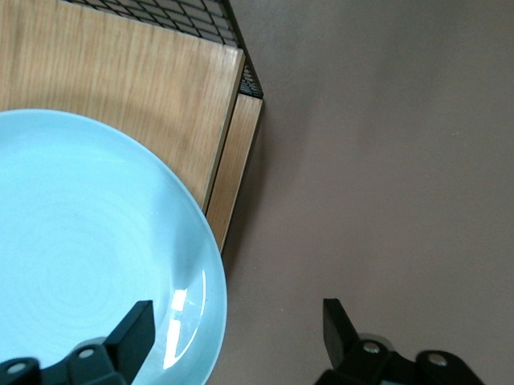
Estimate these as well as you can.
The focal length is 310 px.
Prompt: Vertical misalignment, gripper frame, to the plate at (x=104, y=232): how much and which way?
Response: Up 1.5 inches

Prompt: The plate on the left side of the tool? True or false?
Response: True

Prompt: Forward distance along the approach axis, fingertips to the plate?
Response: 0.4 inches

